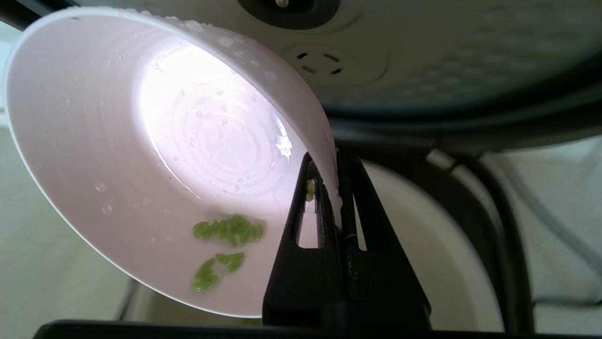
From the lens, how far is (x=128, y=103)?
0.14 m

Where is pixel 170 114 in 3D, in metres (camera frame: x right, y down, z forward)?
(-0.064, -0.026, 0.147)

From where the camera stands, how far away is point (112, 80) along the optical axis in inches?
5.19

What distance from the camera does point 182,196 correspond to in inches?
6.78

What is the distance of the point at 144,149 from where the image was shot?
0.16m

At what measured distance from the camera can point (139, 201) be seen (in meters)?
0.16

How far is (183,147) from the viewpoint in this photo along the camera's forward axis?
158 millimetres

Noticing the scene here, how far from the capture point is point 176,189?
17.1cm

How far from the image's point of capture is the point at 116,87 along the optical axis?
13.5cm

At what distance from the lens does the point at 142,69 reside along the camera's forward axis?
0.13m

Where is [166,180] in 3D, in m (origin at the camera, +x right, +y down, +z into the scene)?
(-0.075, 0.006, 0.168)
